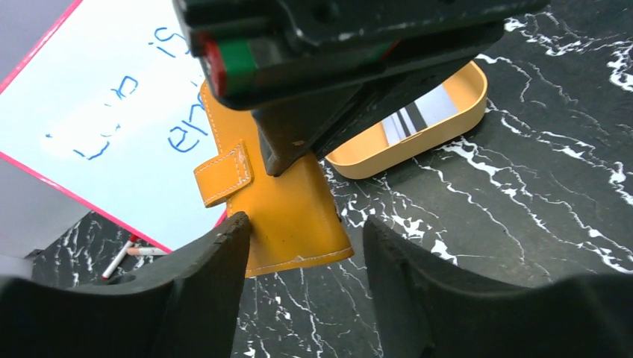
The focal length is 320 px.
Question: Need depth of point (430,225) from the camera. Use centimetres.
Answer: 32.8

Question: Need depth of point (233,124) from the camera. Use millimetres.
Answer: 152

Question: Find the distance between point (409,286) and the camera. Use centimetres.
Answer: 8.0

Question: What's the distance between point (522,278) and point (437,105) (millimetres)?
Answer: 193

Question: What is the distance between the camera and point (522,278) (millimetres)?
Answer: 273

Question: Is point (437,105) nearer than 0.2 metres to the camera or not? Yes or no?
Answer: No

